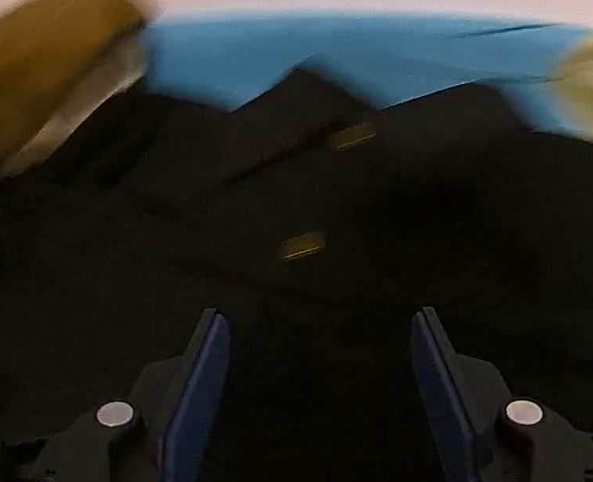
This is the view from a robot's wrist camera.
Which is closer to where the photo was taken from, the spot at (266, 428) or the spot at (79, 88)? spot at (266, 428)
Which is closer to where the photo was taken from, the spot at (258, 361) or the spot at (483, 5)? spot at (258, 361)
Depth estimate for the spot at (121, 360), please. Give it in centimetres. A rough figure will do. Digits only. 19
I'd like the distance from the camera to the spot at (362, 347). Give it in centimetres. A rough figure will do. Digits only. 16
